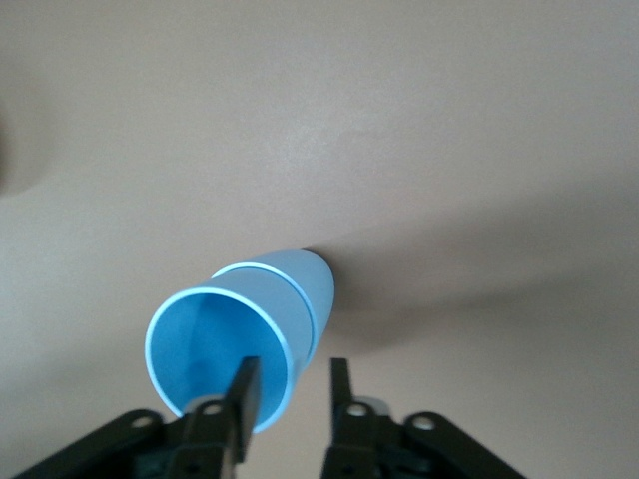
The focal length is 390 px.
<question>What's the depth to the stacked blue cups located at [245, 334] in millimeters? No need to be exact.</question>
<answer>239</answer>
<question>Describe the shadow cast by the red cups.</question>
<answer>The cups are blue, not red</answer>
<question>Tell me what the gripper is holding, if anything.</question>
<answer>Nothing visible between its fingers</answer>
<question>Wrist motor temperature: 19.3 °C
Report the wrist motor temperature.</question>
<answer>19.3 °C</answer>
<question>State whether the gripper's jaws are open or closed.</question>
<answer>Open</answer>
<question>Find the distance between the point at [598, 411] and the camera. I need it in millimeters. No need to be exact.</question>
<answer>300</answer>
